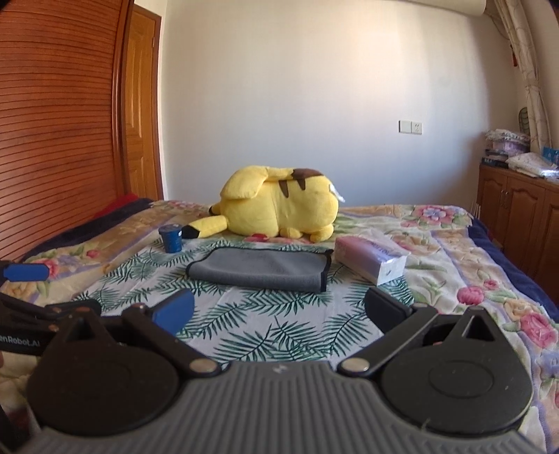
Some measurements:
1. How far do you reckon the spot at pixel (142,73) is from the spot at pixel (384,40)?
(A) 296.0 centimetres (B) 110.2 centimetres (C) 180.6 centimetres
(C)
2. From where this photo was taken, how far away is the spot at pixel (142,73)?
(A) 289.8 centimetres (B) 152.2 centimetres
(B)
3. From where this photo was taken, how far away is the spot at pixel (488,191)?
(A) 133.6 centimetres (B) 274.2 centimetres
(A)
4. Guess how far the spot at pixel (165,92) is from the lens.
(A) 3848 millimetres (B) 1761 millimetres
(B)
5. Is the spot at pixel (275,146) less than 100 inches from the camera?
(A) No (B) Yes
(B)
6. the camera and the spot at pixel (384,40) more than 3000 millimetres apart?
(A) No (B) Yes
(A)
